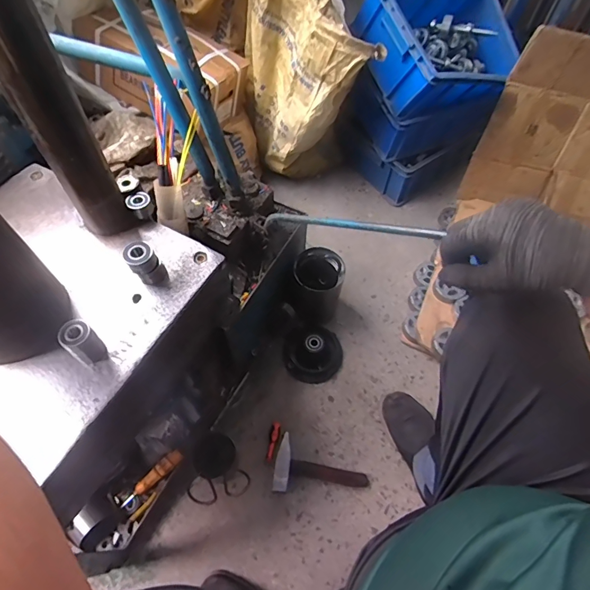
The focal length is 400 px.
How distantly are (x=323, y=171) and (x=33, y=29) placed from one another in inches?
39.55

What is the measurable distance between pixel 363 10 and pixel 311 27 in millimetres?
257

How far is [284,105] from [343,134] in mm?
297

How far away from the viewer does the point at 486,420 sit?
52.4cm

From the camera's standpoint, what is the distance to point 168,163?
0.653m

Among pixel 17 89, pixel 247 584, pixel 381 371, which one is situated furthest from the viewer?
pixel 381 371

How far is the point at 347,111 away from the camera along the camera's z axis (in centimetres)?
122.2

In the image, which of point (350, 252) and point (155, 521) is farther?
point (350, 252)

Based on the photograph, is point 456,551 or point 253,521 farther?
point 253,521

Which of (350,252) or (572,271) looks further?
(350,252)

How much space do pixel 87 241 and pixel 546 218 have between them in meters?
0.589

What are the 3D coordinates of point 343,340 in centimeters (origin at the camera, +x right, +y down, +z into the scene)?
(12.4, 11.7, 102.6)

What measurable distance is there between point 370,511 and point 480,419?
42.2 cm

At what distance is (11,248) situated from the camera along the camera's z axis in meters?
0.425

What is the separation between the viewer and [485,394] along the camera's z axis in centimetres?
53.0

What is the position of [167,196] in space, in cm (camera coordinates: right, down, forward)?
(-21.1, -16.4, 66.5)

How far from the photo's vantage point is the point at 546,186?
1232mm

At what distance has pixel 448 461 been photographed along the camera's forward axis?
0.541 m

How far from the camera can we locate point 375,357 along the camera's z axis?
1011 millimetres

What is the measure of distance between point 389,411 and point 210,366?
41.0cm

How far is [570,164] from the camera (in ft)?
3.920

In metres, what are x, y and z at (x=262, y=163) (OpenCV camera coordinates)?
(-0.104, -0.420, 1.281)

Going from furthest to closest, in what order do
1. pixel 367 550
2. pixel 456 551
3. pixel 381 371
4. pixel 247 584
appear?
pixel 381 371
pixel 247 584
pixel 367 550
pixel 456 551
